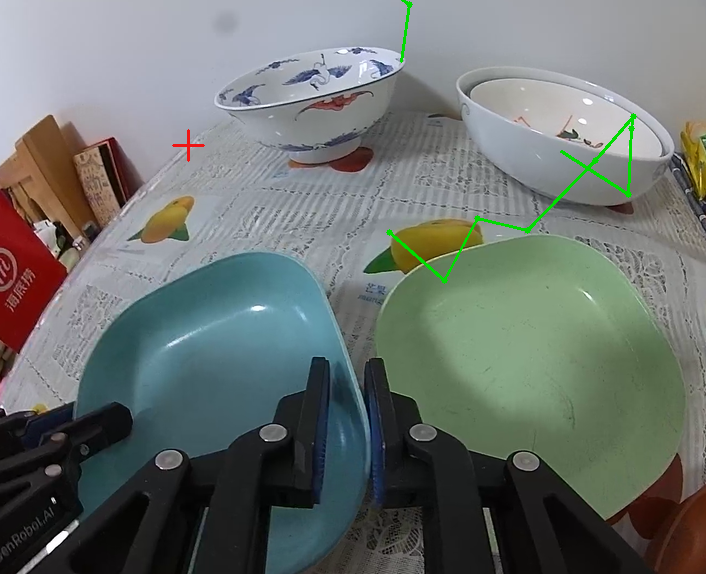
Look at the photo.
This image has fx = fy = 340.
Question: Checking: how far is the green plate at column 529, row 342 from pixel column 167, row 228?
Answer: 0.296 m

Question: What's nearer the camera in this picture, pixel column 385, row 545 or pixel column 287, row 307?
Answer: pixel column 385, row 545

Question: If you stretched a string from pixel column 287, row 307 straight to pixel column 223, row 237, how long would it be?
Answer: 0.118 m

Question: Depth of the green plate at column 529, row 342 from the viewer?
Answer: 0.157 m

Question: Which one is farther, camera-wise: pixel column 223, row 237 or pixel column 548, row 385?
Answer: pixel column 223, row 237

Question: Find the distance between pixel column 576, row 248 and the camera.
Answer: 0.156 m

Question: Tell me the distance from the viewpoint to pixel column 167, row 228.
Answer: 0.271 m

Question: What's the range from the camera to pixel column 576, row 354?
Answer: 0.147 m

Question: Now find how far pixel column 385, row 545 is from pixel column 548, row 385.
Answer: 0.106 m

